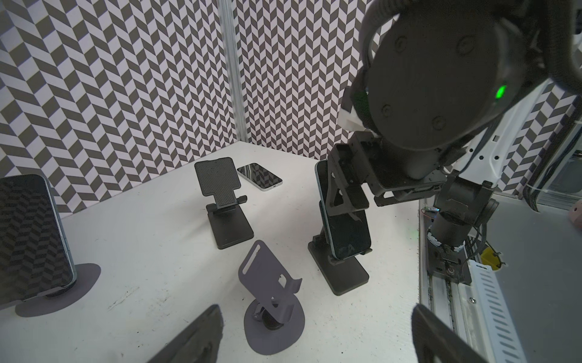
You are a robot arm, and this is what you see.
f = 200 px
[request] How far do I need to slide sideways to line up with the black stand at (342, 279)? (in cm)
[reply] right: 5.8 centimeters
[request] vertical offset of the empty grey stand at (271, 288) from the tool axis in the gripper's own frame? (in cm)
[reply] down: 12.0 centimeters
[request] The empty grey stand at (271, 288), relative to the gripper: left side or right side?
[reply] left
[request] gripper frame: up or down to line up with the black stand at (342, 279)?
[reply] down
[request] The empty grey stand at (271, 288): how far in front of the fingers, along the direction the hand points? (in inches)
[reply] about 4.3 inches
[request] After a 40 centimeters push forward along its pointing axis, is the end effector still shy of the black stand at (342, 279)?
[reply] no
